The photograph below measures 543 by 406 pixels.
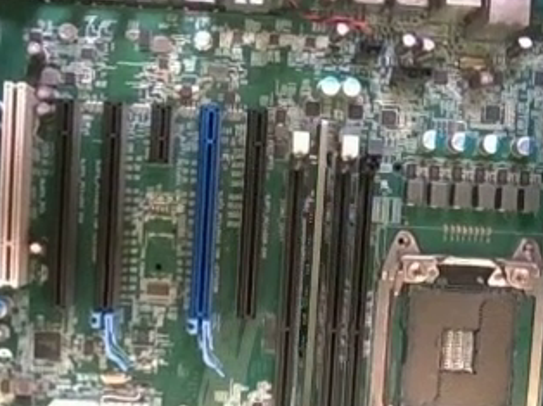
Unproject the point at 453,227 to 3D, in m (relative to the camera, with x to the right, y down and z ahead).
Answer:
(0.080, 0.011, 0.304)

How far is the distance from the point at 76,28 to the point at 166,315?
130 millimetres

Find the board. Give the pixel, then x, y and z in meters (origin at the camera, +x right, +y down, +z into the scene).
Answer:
(154, 263), at (-0.051, 0.027, 0.294)

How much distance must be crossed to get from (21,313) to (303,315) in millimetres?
123

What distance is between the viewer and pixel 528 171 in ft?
1.004

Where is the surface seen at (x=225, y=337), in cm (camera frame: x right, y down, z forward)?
(-2.0, 5.9, 29.6)

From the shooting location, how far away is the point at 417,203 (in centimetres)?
30.0

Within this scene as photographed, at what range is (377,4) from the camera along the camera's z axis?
0.288 meters

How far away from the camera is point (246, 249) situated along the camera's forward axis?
290mm

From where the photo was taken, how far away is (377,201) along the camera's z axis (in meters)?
0.302

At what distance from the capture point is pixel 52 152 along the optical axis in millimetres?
291

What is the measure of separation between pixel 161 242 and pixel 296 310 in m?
0.066

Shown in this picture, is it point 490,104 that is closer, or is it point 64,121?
point 64,121

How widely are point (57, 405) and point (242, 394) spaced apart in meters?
0.081

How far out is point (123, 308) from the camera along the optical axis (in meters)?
0.293

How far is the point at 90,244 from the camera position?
291 mm

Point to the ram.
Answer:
(313, 272)
